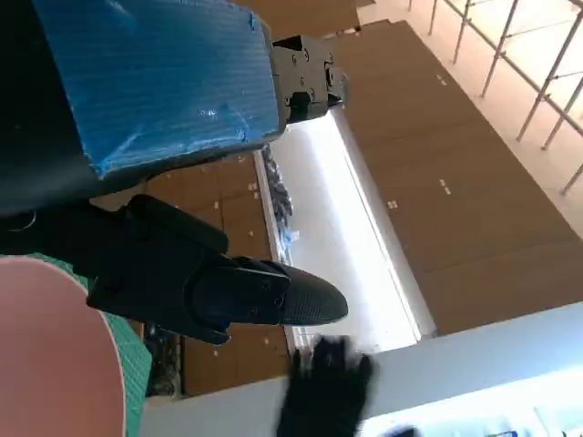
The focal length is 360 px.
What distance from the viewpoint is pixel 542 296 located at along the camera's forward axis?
1.58 m

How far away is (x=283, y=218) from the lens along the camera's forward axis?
2.42m

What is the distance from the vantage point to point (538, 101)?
267.2 centimetres

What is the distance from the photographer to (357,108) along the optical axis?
260.7 cm

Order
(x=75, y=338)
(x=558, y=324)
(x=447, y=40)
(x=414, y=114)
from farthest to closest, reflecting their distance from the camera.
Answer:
1. (x=447, y=40)
2. (x=414, y=114)
3. (x=558, y=324)
4. (x=75, y=338)

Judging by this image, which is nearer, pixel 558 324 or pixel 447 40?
pixel 558 324

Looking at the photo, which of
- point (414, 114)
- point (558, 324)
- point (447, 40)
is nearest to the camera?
point (558, 324)

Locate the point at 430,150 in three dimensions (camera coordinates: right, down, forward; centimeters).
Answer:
(87.4, -43.8, 222.2)

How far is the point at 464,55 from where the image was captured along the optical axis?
10.722 ft

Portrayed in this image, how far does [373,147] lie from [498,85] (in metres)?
1.48

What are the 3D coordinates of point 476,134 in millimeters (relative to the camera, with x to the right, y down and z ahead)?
(1170, -543, 2226)

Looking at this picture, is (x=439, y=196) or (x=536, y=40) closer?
(x=439, y=196)

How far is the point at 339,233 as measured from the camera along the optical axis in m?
2.29

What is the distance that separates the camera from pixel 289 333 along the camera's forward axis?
5.702ft

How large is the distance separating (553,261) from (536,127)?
4.720ft

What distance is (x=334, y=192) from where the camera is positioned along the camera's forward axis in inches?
98.89

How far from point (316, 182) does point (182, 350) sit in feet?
4.74

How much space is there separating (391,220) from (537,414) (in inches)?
46.94

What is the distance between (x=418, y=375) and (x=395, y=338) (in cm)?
94.4

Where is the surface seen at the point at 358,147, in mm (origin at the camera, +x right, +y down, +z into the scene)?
(453, -485, 2377)

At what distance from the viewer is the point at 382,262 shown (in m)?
2.09

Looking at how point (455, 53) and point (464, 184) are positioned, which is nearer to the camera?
point (464, 184)

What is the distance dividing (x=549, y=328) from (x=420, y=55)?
2518 mm
